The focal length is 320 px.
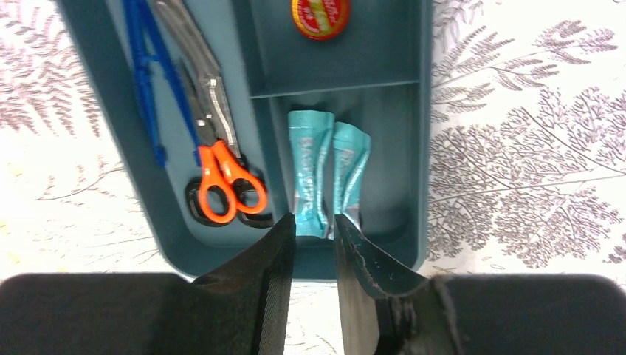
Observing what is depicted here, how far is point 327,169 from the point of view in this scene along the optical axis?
0.166m

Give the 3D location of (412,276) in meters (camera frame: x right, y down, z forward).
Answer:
(0.023, 0.023, 0.076)

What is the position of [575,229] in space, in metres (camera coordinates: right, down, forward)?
(0.145, 0.027, 0.176)

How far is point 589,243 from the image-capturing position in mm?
179

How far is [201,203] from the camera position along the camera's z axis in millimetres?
189

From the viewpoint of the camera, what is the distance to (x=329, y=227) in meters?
0.183

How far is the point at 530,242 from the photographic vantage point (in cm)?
18.4

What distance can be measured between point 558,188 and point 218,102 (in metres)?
0.186

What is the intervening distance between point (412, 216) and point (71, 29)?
0.618 ft

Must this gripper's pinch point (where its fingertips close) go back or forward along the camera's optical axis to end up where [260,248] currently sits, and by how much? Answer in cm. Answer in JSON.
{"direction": "back", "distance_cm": 5.1}

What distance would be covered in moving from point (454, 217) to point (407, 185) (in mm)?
36

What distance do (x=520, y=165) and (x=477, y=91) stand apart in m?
0.047

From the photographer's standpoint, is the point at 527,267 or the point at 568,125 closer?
the point at 568,125

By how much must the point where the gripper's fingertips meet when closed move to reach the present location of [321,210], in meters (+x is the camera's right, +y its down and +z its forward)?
(0.004, -0.003, 0.023)

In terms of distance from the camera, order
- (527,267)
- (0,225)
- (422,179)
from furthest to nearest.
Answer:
(0,225), (527,267), (422,179)

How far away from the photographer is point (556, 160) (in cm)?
16.1

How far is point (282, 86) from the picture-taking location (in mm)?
160

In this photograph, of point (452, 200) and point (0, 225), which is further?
point (0, 225)

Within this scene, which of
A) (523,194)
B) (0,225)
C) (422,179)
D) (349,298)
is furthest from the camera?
(0,225)

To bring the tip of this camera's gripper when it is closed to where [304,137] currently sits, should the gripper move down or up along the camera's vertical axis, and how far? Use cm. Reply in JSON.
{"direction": "up", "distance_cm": 4.1}

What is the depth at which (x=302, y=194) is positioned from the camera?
0.562 feet

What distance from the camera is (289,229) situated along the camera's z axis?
0.405 feet

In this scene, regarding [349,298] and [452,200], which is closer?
[349,298]

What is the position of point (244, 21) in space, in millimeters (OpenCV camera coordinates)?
(-32, -73, 144)

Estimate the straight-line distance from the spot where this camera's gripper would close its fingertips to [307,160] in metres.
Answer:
0.031

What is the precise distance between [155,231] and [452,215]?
0.175 m

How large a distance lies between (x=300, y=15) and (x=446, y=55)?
2.72 inches
